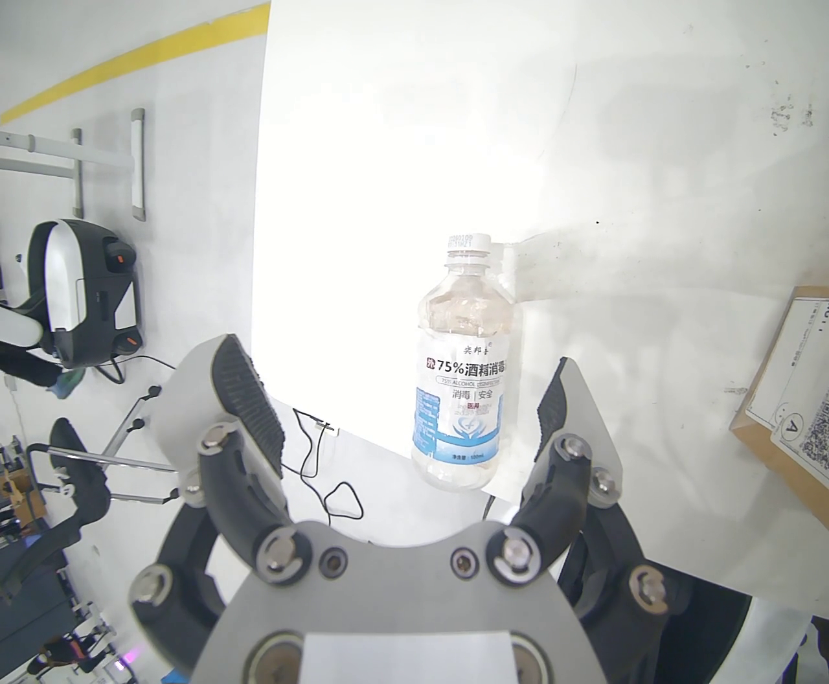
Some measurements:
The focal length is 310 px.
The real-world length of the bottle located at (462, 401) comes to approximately 0.175 metres.
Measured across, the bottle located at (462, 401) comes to 0.061 metres.
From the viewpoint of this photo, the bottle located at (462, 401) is 0.205 metres away.
